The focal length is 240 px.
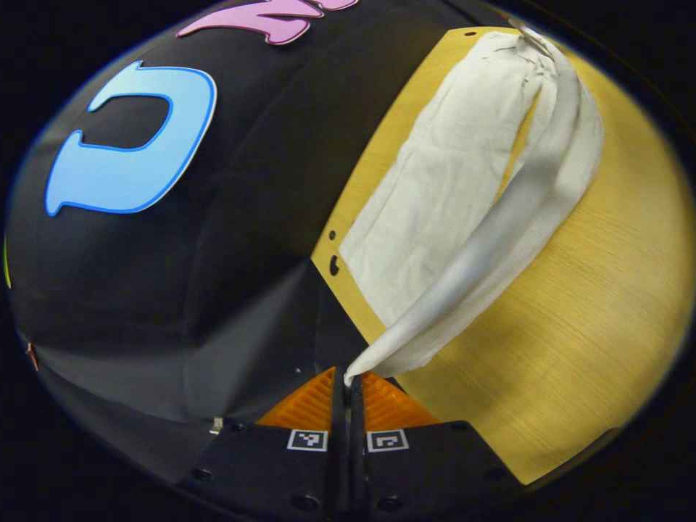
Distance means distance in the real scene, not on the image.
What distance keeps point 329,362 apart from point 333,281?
10.53 inches

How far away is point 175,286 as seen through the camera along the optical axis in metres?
0.355

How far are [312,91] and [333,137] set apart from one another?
12.7cm

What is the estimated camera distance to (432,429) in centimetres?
6.2

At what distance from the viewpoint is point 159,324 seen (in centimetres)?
35.4

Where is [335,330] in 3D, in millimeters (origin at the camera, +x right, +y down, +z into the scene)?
(-34, 208, 583)

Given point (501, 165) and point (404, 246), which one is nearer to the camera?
point (501, 165)

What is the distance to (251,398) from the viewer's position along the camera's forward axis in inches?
16.84

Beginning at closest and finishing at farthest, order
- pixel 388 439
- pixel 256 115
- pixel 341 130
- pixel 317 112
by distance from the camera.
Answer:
1. pixel 388 439
2. pixel 256 115
3. pixel 317 112
4. pixel 341 130

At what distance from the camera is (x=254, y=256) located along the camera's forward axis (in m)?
0.463

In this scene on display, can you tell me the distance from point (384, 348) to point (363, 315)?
27.8 centimetres

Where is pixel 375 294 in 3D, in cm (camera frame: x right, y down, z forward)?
(4.5, 6.2, 37.1)

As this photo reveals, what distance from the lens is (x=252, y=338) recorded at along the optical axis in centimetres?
48.8

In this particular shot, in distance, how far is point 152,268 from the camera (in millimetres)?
309

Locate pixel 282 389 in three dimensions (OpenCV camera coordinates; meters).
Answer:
(-0.164, 0.362, 0.478)

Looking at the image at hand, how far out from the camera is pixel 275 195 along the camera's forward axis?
42.0 centimetres

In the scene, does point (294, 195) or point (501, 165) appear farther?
point (294, 195)

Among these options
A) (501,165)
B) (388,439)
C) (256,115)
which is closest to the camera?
(388,439)

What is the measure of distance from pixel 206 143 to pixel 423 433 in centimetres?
43.1

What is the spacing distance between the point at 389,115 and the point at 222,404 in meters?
0.885

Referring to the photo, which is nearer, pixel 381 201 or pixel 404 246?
pixel 404 246

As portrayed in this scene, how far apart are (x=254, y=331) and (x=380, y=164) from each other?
51.5 cm

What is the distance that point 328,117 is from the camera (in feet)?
1.241
